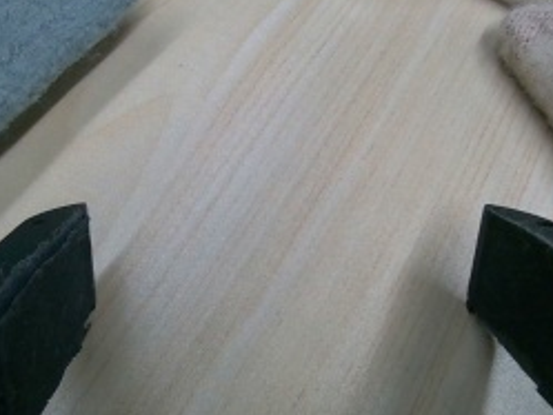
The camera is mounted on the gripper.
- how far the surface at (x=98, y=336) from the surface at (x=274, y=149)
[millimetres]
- My estimate is 60 mm.
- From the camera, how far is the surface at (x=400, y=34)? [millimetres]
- I'd say 143 mm.
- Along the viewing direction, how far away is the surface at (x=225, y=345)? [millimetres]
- I'd say 98 mm.
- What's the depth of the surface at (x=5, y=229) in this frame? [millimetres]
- Its depth is about 106 mm.
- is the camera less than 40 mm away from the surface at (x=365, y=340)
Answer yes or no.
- no
